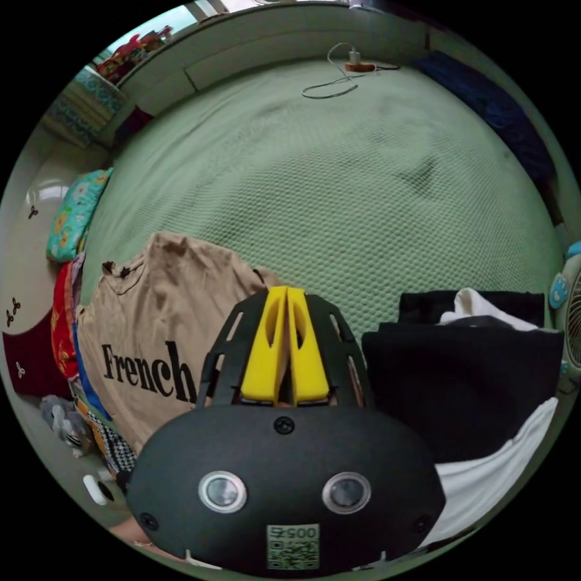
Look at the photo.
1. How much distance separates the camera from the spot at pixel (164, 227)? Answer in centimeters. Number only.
26.9
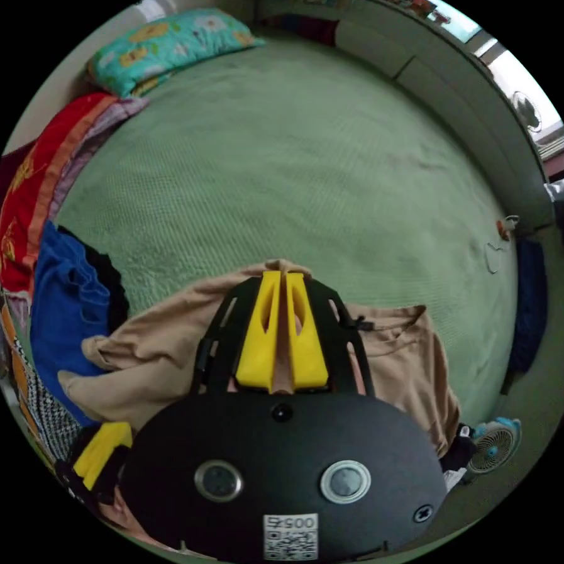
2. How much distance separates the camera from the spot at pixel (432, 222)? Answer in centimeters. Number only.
29.0
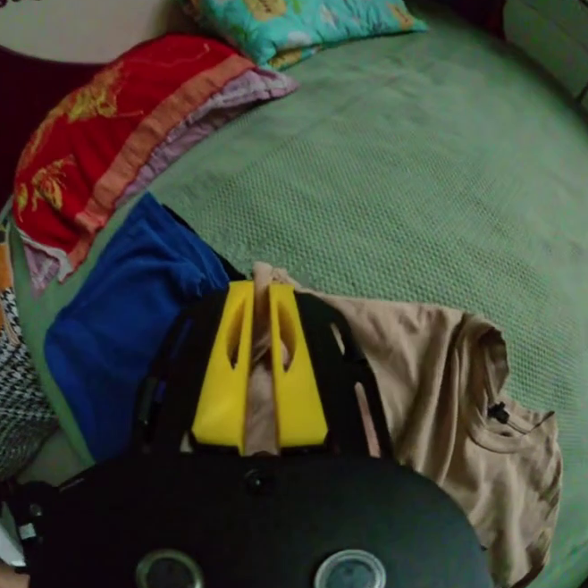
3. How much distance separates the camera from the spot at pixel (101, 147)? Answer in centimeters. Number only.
31.5
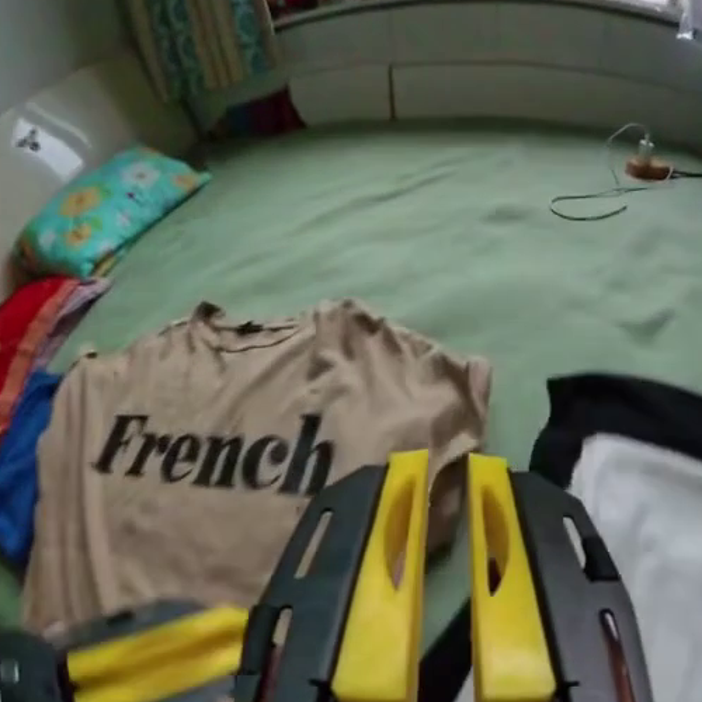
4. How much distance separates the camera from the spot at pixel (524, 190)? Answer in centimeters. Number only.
81.0
